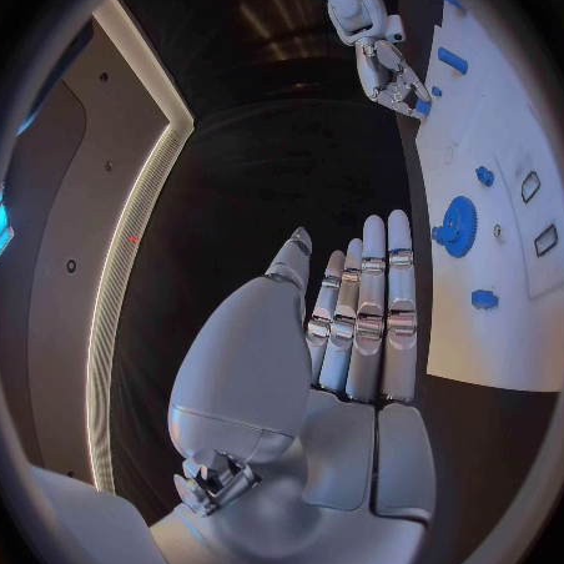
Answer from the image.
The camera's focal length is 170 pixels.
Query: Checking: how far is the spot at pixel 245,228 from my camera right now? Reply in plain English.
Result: The spot at pixel 245,228 sits about 74.1 cm away.
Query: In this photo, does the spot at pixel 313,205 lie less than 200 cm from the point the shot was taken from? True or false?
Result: True
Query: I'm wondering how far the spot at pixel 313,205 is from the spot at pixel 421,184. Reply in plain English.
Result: 46.8 cm
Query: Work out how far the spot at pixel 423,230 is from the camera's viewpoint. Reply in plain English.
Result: 23.5 cm or so.
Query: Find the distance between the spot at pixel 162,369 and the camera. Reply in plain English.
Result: I'd estimate 66.2 cm.
